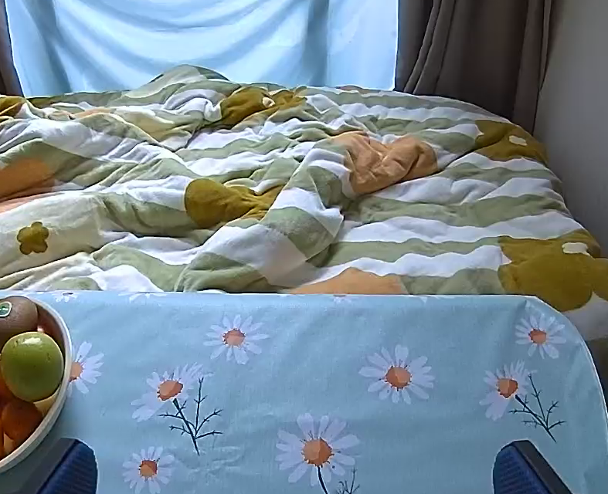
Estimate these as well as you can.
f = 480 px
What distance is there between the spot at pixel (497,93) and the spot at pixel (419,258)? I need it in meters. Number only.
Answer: 0.94
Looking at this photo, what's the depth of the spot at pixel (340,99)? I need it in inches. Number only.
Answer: 49
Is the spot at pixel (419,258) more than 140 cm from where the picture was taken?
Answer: no
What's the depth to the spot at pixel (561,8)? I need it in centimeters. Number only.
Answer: 107
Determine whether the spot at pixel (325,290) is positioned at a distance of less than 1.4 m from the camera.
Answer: yes
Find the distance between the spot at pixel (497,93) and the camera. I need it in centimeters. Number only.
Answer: 139
